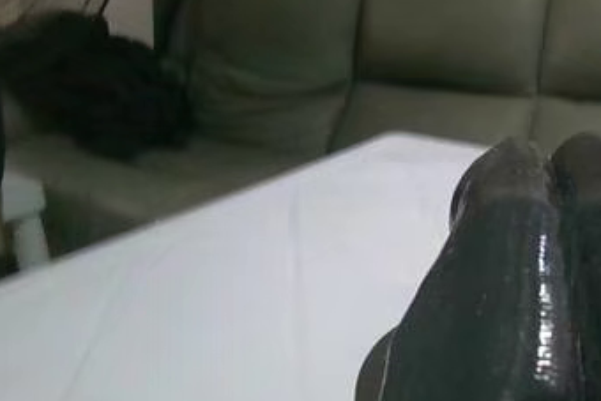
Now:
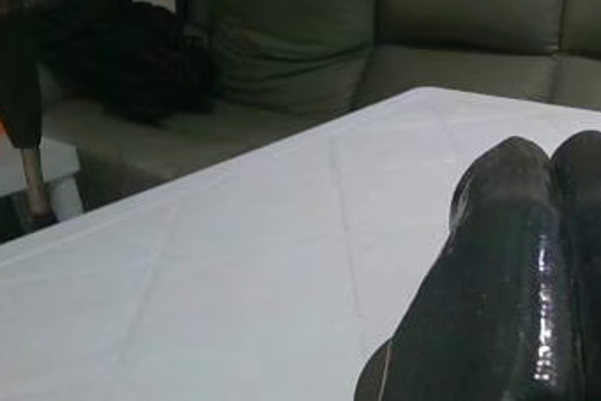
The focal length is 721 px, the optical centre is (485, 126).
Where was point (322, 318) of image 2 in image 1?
[264, 393]
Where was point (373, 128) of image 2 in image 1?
[339, 177]
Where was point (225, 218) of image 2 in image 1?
[174, 277]
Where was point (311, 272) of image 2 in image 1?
[258, 340]
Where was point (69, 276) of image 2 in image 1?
[0, 343]
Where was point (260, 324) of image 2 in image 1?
[197, 399]
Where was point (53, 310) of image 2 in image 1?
out of view
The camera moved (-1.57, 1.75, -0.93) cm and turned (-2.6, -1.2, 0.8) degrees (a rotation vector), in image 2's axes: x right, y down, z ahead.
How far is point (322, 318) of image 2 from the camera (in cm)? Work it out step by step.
Same point in image 1: (264, 393)
Lens distortion: small
Without the rotation = (264, 393) rotated by (2.6, 1.2, -0.8) degrees = (287, 358)
Shift in y = 358 - 318 = 40 px
Pixels from centre = 358 - 126 = 232 px
Depth = (focal length · move down - pixels from centre · move ahead) / shift = (721 · 1.75 - 232 · (-0.93)) / 40 = (1261.75 - (-215.76)) / 40 = 1477.51 / 40 = 36.9 cm
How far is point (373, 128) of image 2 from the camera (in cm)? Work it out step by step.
Same point in image 1: (339, 177)
Lens distortion: small
Without the rotation = (339, 177) rotated by (2.6, 1.2, -0.8) degrees = (355, 146)
Shift in x = 355 - 373 = -18 px
Pixels from centre = 355 - 485 = -130 px
Depth = (focal length · move right - pixels from centre · move ahead) / shift = (721 · (-1.57) - (-130) · (-0.93)) / (-18) = (-1131.97 - 120.9) / (-18) = -1252.87 / (-18) = 69.6 cm
